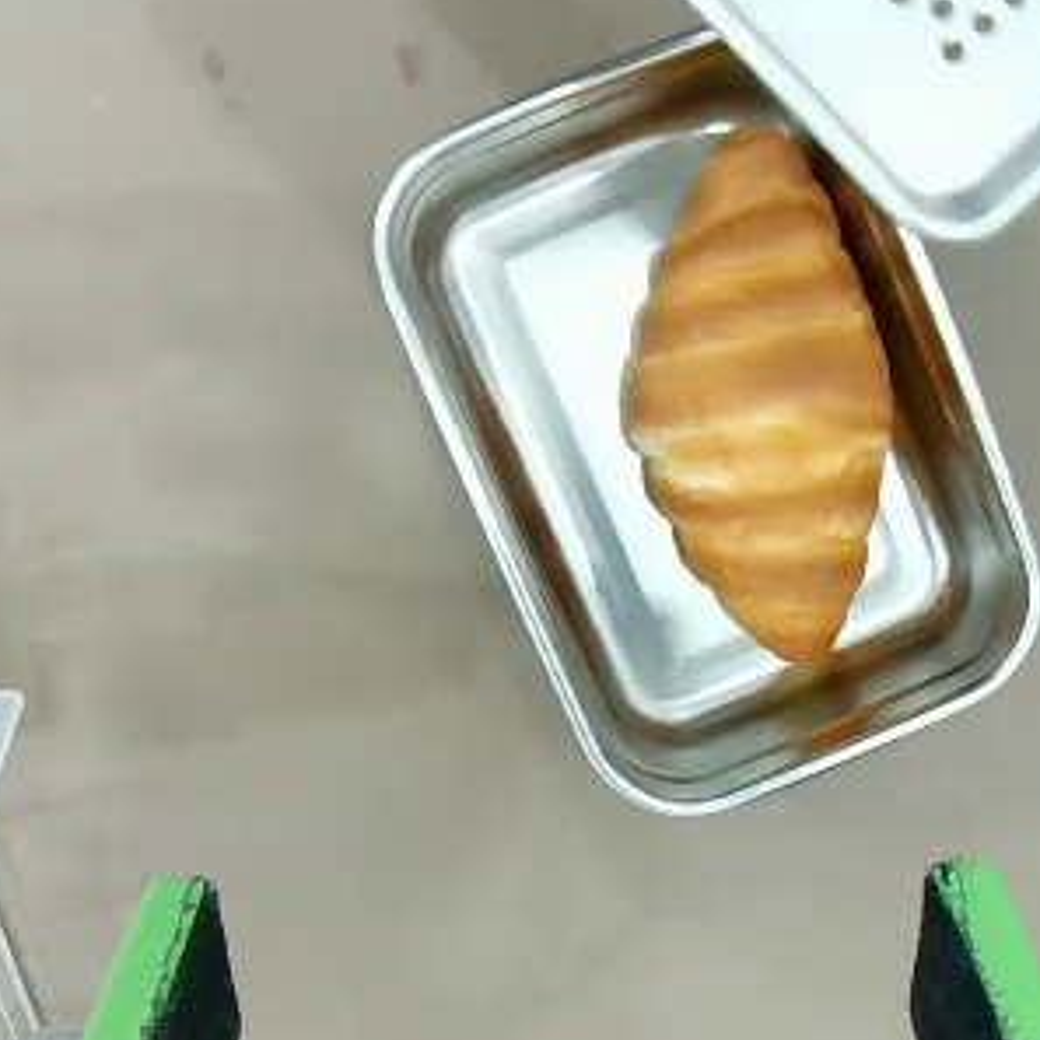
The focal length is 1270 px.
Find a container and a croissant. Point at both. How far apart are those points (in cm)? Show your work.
Container: pixel (520, 236), depth: about 35.6 cm
Croissant: pixel (754, 376), depth: about 31.8 cm
Gap in the image plane: about 7.5 cm
Depth gap = 35.6 - 31.8 = 3.8 cm
Distance = sqrt(gap in the image plane^2 + depth gap^2) = sqrt(7.5^2 + 3.8^2) = 8.4 cm
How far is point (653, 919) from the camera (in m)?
0.38
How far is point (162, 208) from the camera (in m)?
0.36
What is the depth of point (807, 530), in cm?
33.0
